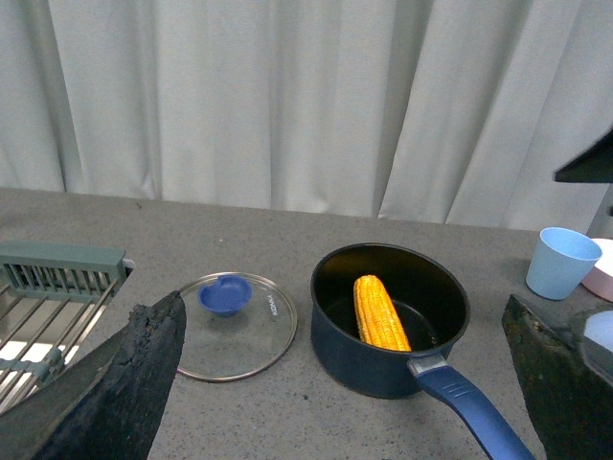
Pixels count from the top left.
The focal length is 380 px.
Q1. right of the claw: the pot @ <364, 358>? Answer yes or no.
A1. Yes

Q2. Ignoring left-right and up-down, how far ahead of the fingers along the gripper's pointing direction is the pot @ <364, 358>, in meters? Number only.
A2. 0.180

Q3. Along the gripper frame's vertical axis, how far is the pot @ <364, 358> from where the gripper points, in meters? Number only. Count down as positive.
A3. 0.219

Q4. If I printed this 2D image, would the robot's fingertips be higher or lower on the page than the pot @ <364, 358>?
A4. Higher

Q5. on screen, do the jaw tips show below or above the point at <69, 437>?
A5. Above

